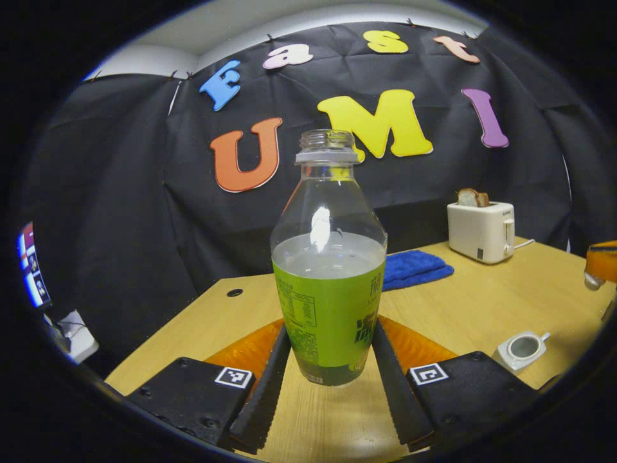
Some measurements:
Along the camera's viewing axis, the light wooden tabletop at pixel x=482, y=303 is 25.2 cm out.
The camera's distance to the spot at pixel x=275, y=285 comes out to 57.9 cm.
A straight line from the spot at pixel x=275, y=285 to the light wooden tabletop at pixel x=482, y=303 would be 52.7 cm long.
Relative to the camera, the spot at pixel x=175, y=238 sits at a depth of 73.8 cm.
Of the spot at pixel x=271, y=151 and the spot at pixel x=454, y=267, nearest the camera position is the spot at pixel x=454, y=267.
